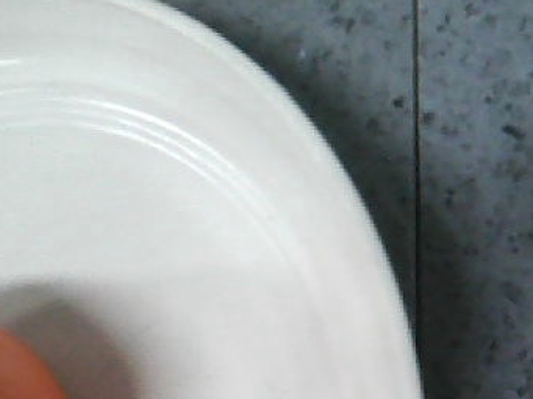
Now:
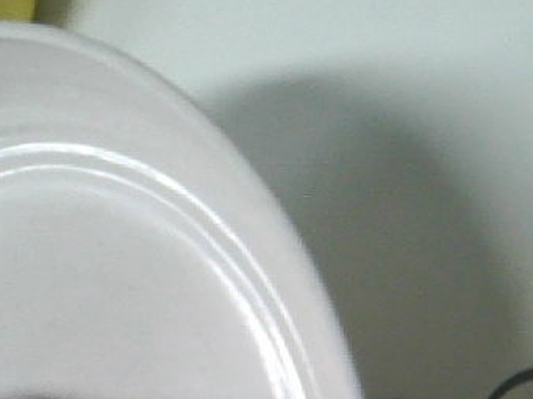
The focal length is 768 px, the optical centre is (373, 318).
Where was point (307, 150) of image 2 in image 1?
out of view
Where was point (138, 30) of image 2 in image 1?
out of view
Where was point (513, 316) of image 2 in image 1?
out of view
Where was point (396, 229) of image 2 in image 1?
out of view
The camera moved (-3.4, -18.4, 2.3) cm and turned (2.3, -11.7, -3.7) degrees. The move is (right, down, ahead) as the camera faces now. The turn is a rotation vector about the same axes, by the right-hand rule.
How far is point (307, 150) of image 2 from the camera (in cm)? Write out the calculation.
Match in image 1: out of view, so can't triangulate
Depth ~ 22.4 cm
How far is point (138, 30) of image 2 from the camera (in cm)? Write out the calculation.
Match in image 1: out of view, so can't triangulate
Depth ~ 26.9 cm
